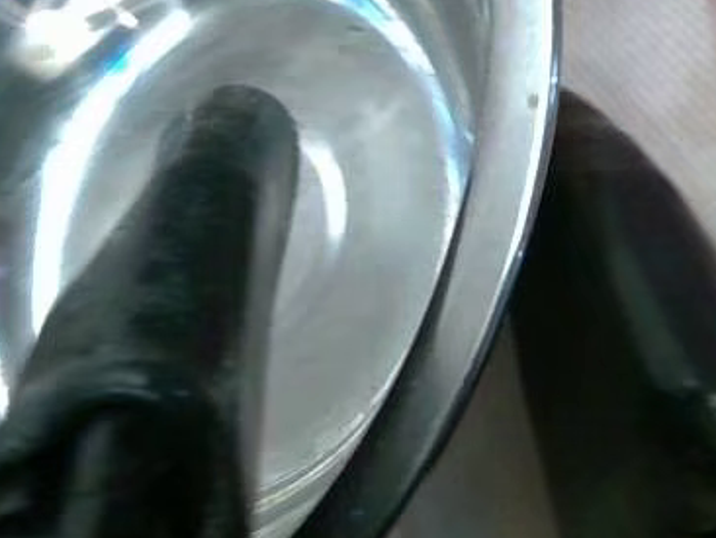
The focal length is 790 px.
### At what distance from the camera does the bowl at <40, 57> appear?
16.0 cm

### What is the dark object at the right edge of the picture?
It looks like one of the gripper's black fingers.

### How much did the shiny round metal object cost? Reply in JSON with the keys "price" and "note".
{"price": null, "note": "The photo can't show what it cost."}

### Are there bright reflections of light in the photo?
Yes, there are bright reflections of light in it.

